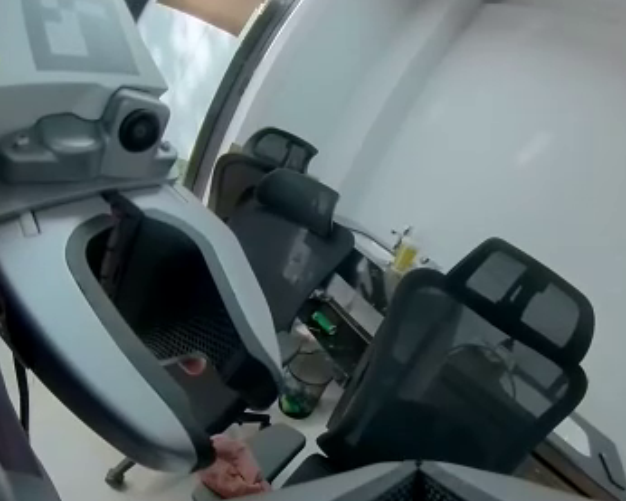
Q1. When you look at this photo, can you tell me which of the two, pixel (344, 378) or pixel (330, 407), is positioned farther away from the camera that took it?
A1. Pixel (330, 407)

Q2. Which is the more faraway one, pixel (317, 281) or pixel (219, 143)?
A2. Pixel (219, 143)

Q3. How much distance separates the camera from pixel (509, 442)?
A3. 38.6 cm

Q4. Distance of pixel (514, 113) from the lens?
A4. 115.1 cm

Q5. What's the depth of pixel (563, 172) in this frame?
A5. 90.4 cm

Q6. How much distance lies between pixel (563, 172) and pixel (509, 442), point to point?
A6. 118.8 cm

